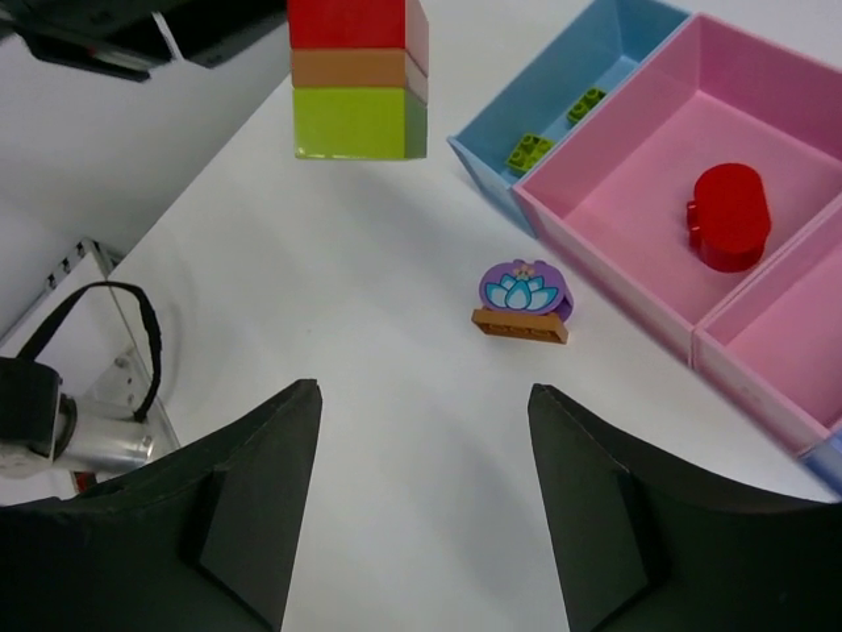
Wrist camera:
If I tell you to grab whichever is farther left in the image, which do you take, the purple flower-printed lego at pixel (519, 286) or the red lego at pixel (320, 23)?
the red lego
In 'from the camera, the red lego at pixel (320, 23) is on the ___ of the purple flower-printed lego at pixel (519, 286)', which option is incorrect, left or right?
right
